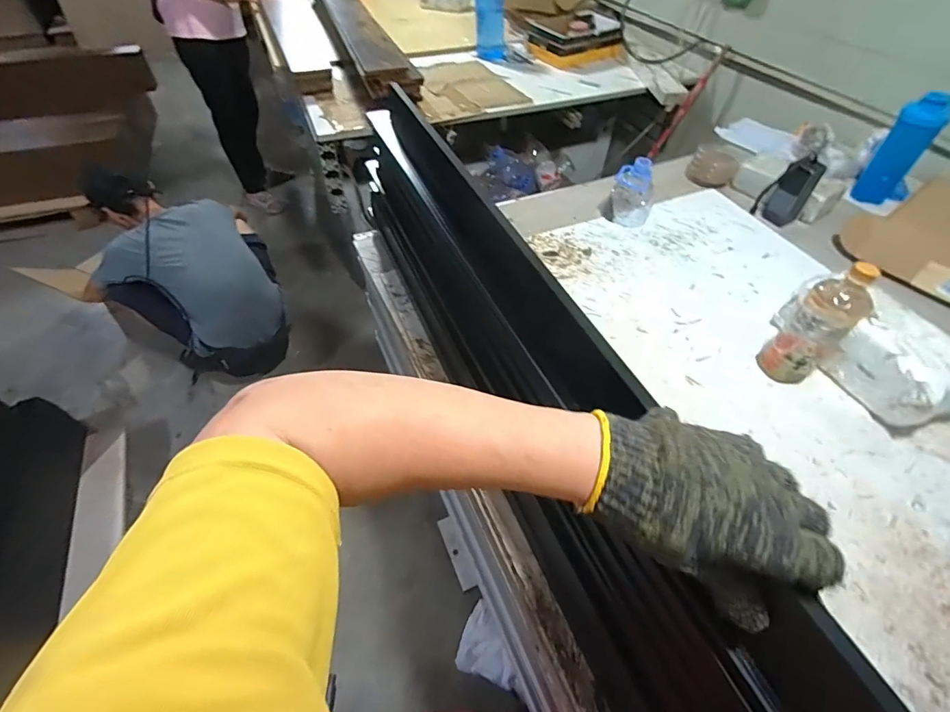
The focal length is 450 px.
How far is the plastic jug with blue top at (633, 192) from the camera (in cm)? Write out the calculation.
Opposite edges: (639, 156), (630, 227)
True span ≈ 15.2 cm
Apparent span = √((639 - 630)² + (227 - 156)²) = 72 px
Distance from the camera = focal length × true span / apparent span = 450 × 15.2 / 72 = 95.0 cm
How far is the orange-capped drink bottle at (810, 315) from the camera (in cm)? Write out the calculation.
Opposite edges: (873, 264), (764, 373)
True span ≈ 22.5 cm
Apparent span = √((873 - 764)² + (373 - 264)²) = 154 px
Distance from the camera = focal length × true span / apparent span = 450 × 22.5 / 154 = 65.7 cm
